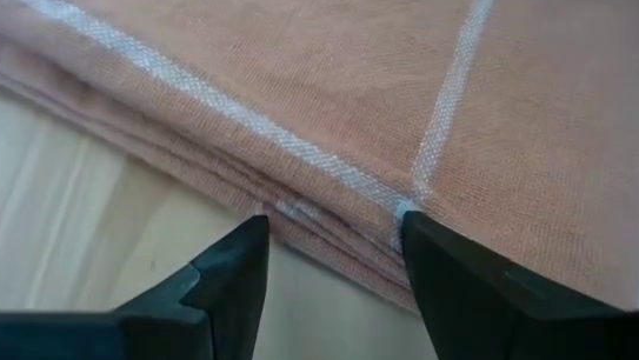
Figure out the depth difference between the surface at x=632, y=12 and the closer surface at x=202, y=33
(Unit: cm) 2.7 centimeters
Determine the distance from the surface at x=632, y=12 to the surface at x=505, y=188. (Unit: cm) 9.1 centimeters
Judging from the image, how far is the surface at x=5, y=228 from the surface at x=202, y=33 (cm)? 7.7 centimeters
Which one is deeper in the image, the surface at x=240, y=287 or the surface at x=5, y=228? the surface at x=5, y=228
